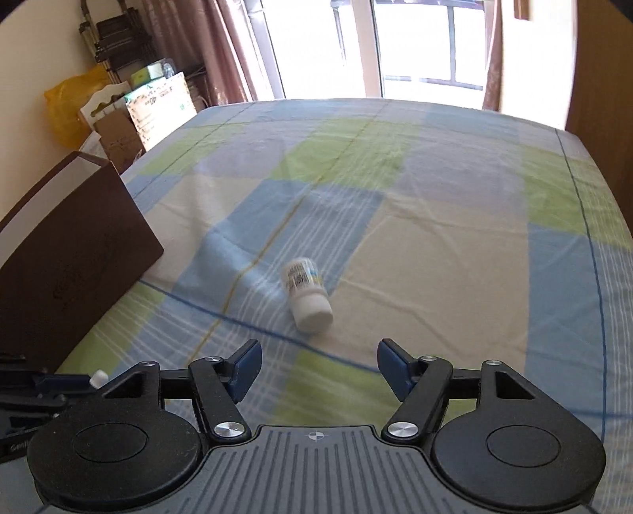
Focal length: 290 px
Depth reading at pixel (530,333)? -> Approx. 165 mm
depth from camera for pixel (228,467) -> Approx. 45 mm
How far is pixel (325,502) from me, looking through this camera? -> Approx. 38 mm
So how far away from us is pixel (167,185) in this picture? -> Approx. 389 mm
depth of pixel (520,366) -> Approx. 153 mm
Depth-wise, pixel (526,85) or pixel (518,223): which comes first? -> Pixel (518,223)
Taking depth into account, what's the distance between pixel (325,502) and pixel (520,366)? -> Approx. 176 mm
